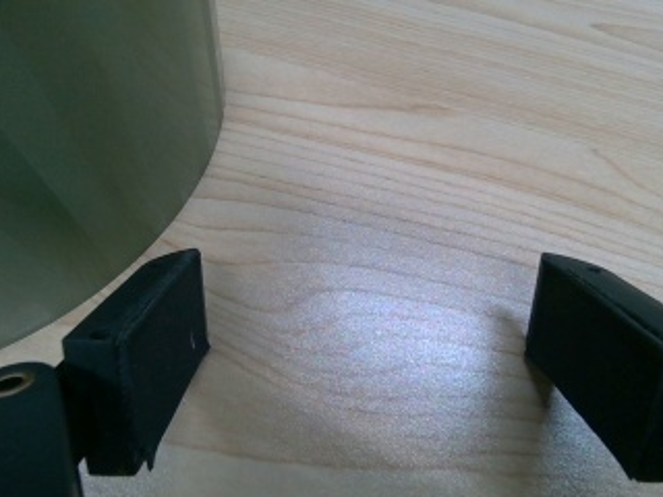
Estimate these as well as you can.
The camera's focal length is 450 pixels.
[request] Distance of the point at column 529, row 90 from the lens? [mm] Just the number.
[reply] 144
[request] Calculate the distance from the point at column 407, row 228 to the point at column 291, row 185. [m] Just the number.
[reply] 0.034
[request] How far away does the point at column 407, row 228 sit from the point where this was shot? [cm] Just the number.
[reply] 11.8
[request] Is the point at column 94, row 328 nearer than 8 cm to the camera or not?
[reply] Yes
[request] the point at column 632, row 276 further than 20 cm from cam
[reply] No
